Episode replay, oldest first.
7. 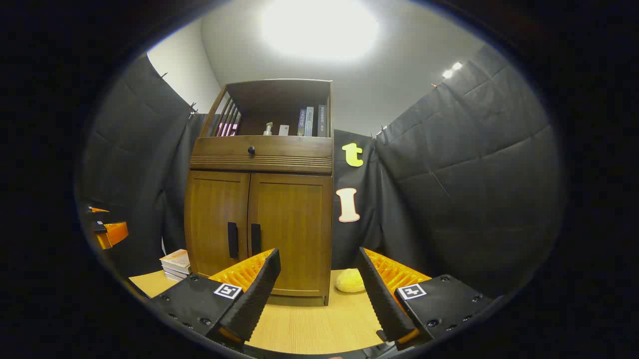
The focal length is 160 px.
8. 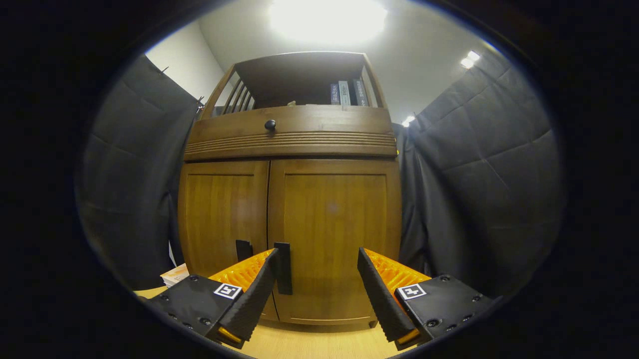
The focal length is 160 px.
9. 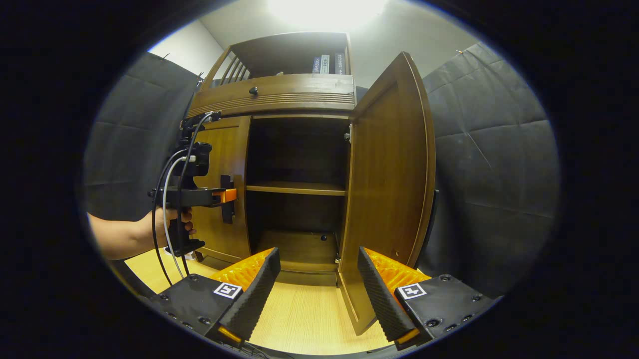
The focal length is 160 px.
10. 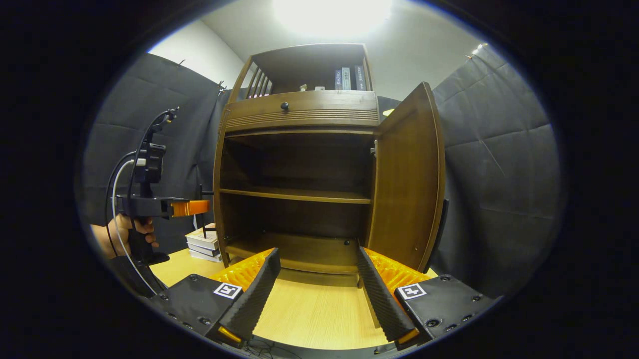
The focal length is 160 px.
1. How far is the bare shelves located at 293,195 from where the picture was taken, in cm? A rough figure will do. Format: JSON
{"value_cm": 43}
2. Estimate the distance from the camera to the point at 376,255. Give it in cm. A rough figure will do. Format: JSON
{"value_cm": 13}
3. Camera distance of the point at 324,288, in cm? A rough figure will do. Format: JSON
{"value_cm": 41}
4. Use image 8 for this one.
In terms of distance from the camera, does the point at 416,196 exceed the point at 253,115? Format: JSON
{"value": true}
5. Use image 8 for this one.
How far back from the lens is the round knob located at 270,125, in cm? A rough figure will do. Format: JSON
{"value_cm": 35}
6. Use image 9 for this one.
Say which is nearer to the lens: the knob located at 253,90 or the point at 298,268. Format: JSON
{"value": "knob located at 253,90"}
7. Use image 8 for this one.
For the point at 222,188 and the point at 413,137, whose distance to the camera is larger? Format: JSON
{"value": "point at 413,137"}
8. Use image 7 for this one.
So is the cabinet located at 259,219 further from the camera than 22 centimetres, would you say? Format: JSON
{"value": true}
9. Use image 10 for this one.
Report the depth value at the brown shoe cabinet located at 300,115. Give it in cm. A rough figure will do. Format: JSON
{"value_cm": 42}
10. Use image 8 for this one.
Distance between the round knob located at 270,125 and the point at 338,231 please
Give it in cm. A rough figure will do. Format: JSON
{"value_cm": 32}
